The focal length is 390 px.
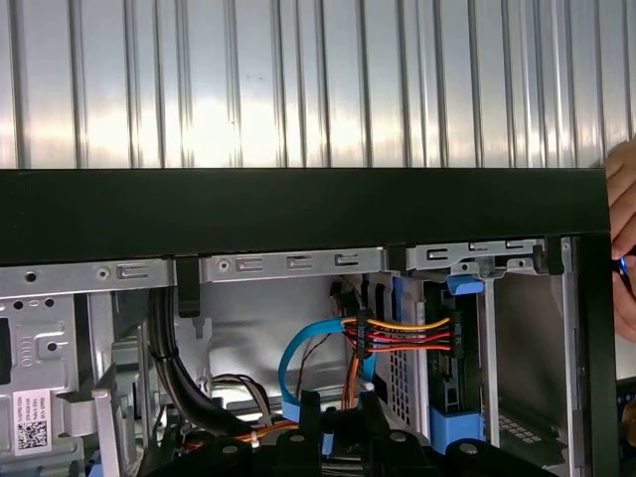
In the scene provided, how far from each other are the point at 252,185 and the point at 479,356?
0.509ft

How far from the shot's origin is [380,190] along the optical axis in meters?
0.180

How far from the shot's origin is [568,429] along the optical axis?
213mm

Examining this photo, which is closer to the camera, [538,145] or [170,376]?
[170,376]

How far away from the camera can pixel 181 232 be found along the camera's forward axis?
16.0cm

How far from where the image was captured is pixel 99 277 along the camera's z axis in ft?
0.510

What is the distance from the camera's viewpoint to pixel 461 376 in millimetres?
212

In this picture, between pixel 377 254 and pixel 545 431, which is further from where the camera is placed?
pixel 545 431

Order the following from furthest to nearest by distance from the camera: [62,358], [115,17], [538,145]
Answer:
[538,145] → [115,17] → [62,358]

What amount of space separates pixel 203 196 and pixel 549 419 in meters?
0.251

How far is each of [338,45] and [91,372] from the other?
1.069 ft

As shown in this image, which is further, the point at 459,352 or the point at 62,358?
the point at 459,352

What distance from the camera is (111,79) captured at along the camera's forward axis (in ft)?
1.024

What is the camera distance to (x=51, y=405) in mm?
157

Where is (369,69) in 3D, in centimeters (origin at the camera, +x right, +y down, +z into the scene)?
(4.7, -16.3, 36.6)

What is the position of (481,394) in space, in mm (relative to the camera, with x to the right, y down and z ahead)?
(91, 84, 217)

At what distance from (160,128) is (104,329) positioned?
8.26 inches

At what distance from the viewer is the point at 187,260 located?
164 millimetres

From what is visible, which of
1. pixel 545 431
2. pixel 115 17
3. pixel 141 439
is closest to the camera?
pixel 141 439

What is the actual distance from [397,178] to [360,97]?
210mm

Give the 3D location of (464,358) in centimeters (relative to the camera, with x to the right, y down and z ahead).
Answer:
(7.9, 6.2, 21.2)

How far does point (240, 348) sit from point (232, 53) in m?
0.253

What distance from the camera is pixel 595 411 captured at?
0.209 meters
